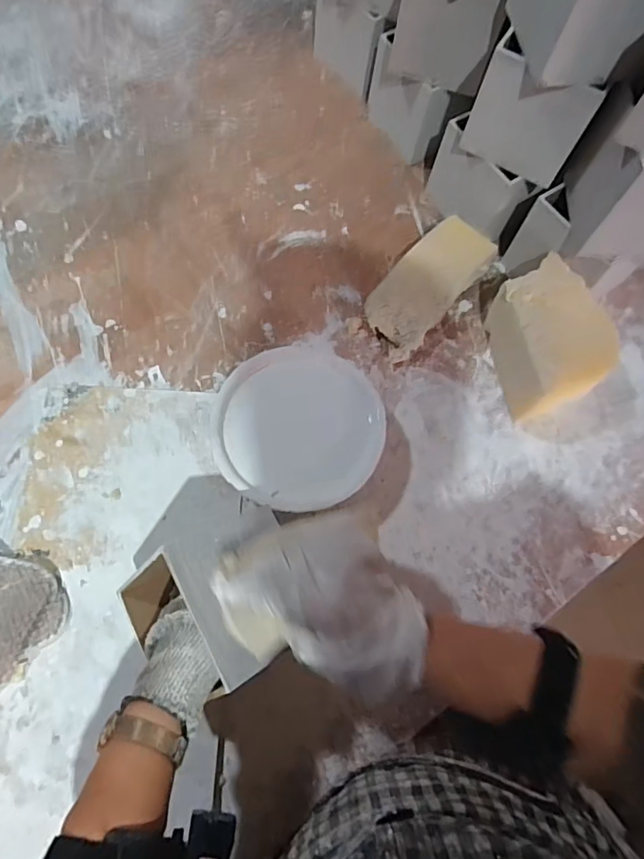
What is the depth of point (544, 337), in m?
0.53
